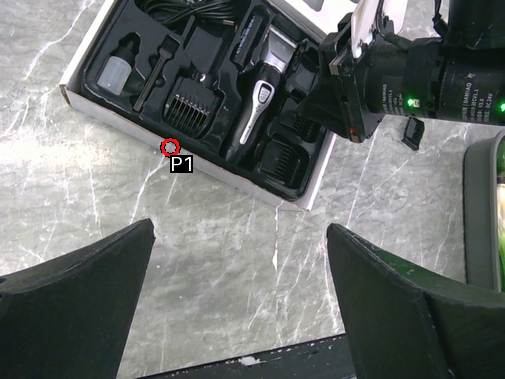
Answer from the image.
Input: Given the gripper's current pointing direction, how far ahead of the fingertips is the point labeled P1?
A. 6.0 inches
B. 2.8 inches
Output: A
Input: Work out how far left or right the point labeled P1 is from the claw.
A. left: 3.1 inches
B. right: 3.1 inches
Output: A
